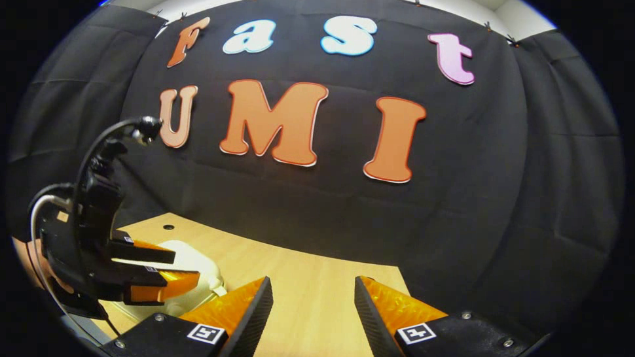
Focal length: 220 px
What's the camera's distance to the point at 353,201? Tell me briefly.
The point at 353,201 sits about 0.689m away.

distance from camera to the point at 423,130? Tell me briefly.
Maybe 0.603m.

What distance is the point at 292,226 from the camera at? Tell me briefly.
The depth is 0.747m.

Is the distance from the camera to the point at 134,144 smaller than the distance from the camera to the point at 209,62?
nope

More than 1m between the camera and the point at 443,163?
nope

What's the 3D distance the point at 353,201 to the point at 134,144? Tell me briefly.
Best guess: 1.186m.

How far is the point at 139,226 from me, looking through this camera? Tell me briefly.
0.638m, roughly.

